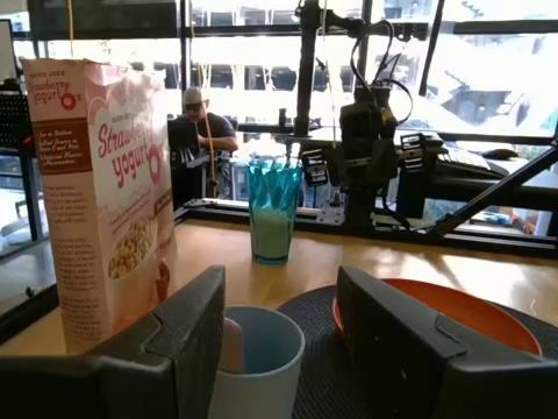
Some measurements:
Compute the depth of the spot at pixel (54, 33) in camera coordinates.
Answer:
3530 mm from the camera.
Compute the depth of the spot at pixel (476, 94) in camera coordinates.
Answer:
3297 mm from the camera.
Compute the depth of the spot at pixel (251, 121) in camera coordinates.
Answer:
3564 mm from the camera.
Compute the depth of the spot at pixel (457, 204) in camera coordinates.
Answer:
1093 mm from the camera.
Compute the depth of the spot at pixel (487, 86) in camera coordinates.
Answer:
3264 mm from the camera.
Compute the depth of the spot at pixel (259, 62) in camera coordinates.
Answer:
3419 mm from the camera.
